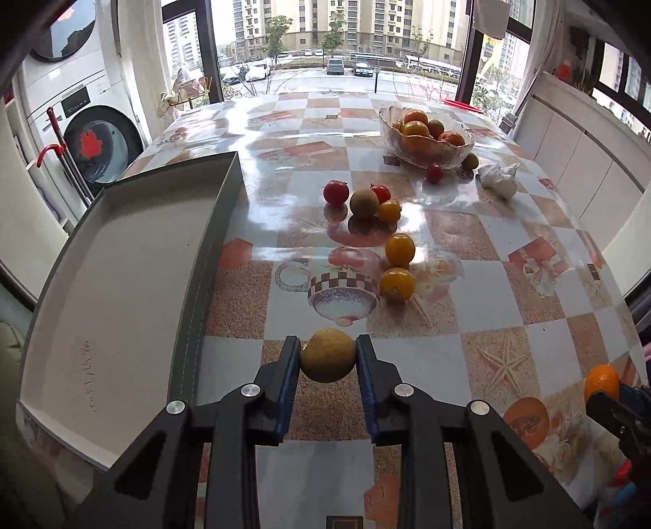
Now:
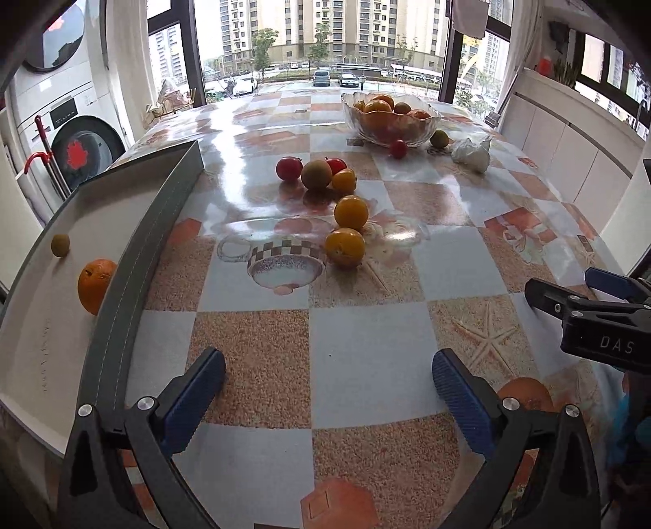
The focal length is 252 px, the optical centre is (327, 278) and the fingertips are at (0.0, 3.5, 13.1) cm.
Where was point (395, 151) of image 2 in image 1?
[431, 176]
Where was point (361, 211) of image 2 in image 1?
[411, 250]
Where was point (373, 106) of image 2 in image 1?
[412, 129]
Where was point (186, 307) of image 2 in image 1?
[252, 334]
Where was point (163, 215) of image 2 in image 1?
[215, 238]
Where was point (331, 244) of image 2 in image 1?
[388, 283]
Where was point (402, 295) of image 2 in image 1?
[441, 328]
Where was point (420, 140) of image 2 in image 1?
[453, 163]
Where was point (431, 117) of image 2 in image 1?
[466, 144]
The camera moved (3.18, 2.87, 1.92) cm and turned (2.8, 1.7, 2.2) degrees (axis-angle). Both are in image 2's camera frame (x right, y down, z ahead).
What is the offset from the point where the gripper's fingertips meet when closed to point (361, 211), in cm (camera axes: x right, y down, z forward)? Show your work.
Same point in image 1: (411, 250)
Lens distortion: small
With the camera's turn undone = (411, 250) rotated by (-2.8, -1.7, -2.2) degrees = (402, 260)
Shift in y = 260 − 211 = 49 px
Pixels from centre = 260 − 278 = -18 px
Depth = (focal length × move down − pixels from centre × move ahead) ÷ shift = (252 × 2.87 − (-18) × 1.92) ÷ 49 = (723.24 − (-34.56)) ÷ 49 = 757.8 ÷ 49 = 15.5 cm
Right of the camera ≈ 2.2 cm
Down from the camera ≈ -4.3 cm
Offset = (right, down, depth) − fingertips = (2.2, -4.3, 15.5) − (0.0, 3.5, 13.1) = (2.2, -7.8, 2.4) cm
Would closing now pinch that exact spot? no
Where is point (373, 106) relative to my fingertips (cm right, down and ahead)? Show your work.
Same point in image 1: (412, 129)
Lens distortion: too large to triangulate
Depth by eye ≈ 22.6 cm
Right of the camera ≈ 5.0 cm
Down from the camera ≈ -18.9 cm
Offset = (right, down, depth) − fingertips = (5.0, -18.9, 22.6) − (0.0, 3.5, 13.1) = (5.0, -22.4, 9.5) cm
Would closing now pinch that exact spot? no
